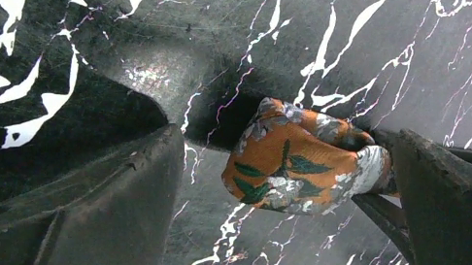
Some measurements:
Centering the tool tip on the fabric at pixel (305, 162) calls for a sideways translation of 0.007 m to the right.
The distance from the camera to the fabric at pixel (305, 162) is 0.156 m.
